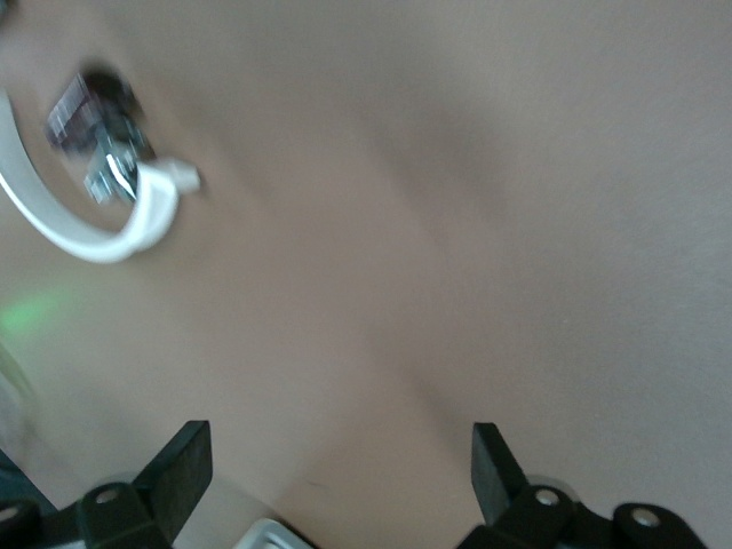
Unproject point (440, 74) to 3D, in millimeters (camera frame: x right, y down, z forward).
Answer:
(33, -95, 206)

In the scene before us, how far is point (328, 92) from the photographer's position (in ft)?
0.749

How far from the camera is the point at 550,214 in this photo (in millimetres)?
214

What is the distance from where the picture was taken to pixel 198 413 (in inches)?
15.50

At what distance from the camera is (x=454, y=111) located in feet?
0.690

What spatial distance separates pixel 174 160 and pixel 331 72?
0.126m

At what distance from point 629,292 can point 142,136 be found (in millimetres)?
299

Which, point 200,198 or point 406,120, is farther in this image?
point 200,198

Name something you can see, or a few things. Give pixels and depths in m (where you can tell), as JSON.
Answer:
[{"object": "white curved band", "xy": [106, 246]}, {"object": "small dark clip", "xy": [94, 108], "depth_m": 0.263}]

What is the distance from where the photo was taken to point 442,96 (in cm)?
20.9

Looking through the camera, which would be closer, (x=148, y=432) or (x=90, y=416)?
(x=148, y=432)

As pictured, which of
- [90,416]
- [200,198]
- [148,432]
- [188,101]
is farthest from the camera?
[90,416]

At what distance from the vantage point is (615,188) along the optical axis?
0.199 metres

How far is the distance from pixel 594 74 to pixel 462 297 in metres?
0.124

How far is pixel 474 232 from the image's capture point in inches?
9.12

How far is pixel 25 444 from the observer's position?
1.841 ft

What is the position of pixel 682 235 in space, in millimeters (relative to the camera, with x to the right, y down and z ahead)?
(140, -20, 197)

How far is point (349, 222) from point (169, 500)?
171 mm
